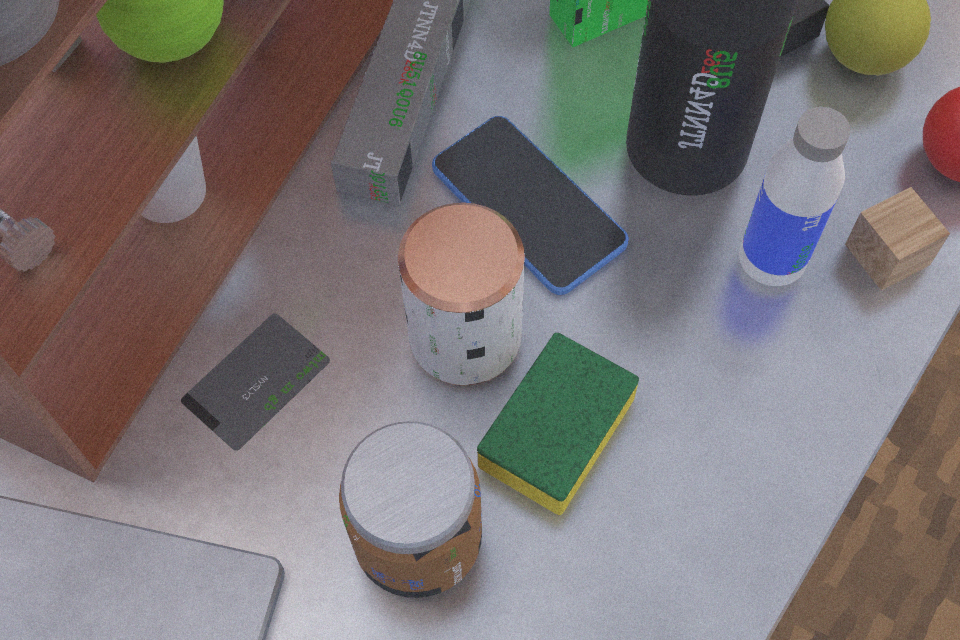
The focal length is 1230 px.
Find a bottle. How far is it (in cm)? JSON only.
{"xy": [796, 199], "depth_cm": 73.6}
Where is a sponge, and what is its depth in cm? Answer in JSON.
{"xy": [557, 422], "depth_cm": 74.9}
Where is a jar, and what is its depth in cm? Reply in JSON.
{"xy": [412, 508], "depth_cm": 65.6}
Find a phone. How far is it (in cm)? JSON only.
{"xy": [532, 203], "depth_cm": 85.0}
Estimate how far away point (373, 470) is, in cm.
66.6
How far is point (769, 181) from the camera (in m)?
0.747
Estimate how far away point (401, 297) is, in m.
0.826
